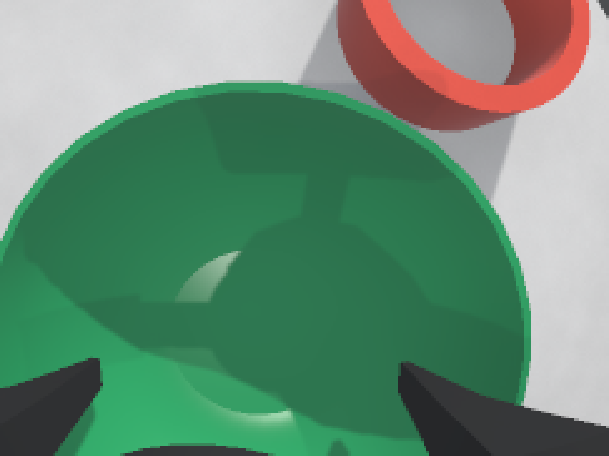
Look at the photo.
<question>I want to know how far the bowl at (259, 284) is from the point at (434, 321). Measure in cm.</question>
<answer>Straight-line distance, the bowl at (259, 284) to the point at (434, 321): 7.0 centimetres.</answer>
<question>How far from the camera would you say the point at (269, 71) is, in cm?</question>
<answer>The point at (269, 71) lies at roughly 17.7 centimetres from the camera.</answer>
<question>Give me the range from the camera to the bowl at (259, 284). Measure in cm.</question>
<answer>From the lens, the bowl at (259, 284) is about 17.9 centimetres away.</answer>
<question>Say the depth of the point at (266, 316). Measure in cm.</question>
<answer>The point at (266, 316) sits 18.0 centimetres from the camera.</answer>
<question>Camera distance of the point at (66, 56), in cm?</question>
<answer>The range from the camera to the point at (66, 56) is 17.1 centimetres.</answer>
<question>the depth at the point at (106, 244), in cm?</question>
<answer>From the lens, the point at (106, 244) is about 15.7 centimetres away.</answer>
